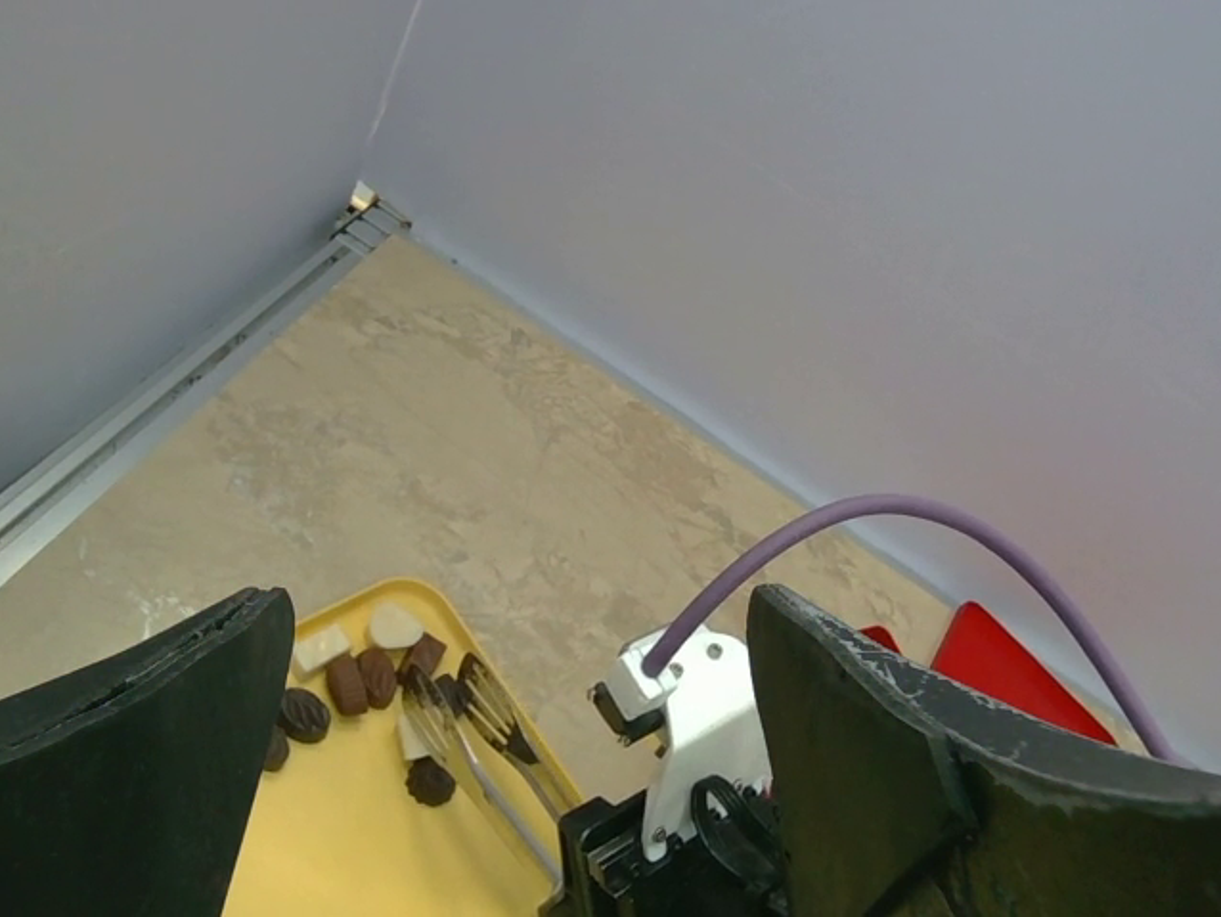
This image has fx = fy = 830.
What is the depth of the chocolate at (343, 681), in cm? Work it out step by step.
Real size ≈ 3.6 cm
Endpoints: (335, 657), (355, 715)
Apparent size = √((355 − 335)² + (715 − 657)²) = 61 px
Distance = focal length × real size / apparent size = 830 × 3.6 / 61 = 49.0 cm
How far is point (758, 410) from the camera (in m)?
0.791
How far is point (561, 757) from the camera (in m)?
0.532
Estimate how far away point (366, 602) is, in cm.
52.8
